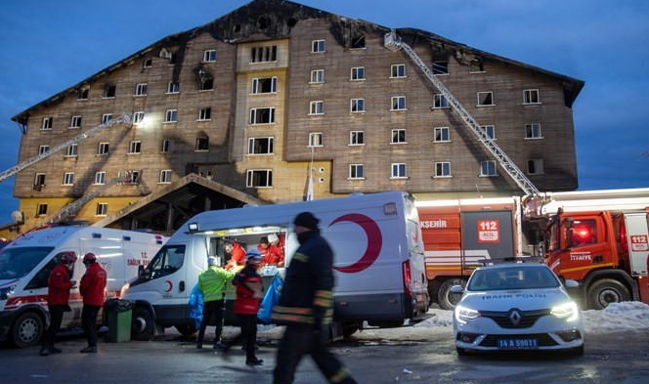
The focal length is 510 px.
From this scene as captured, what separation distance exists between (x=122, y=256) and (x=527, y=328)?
34.4ft

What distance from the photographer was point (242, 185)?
36816 mm

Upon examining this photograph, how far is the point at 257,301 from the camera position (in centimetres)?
868

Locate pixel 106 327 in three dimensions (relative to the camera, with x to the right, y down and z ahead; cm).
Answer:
(-593, 369, 1385)

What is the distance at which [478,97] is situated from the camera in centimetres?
3426

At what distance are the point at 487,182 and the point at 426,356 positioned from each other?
25.9m

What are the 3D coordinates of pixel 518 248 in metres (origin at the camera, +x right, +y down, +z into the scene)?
(6.44, 1.88, 17.03)

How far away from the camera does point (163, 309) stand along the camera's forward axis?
12.2m

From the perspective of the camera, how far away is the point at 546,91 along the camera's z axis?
33276 millimetres

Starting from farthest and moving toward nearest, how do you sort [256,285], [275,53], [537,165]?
[275,53] → [537,165] → [256,285]

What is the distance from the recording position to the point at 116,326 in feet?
38.9

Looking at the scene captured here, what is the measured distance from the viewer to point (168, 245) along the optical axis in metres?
12.6

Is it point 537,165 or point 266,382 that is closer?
point 266,382

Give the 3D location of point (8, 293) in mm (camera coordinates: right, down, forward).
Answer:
(-6600, 2122, 10661)

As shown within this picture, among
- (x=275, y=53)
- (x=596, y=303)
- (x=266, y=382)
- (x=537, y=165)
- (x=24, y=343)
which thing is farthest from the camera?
(x=275, y=53)

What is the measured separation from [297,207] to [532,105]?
2678 centimetres

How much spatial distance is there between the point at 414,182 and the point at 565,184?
918 cm

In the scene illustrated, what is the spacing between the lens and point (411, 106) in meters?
35.2

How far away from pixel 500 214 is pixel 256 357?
11.2 metres

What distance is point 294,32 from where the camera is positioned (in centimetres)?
3862

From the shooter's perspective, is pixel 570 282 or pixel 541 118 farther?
pixel 541 118

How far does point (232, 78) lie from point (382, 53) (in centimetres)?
1139

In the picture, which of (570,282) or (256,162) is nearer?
(570,282)
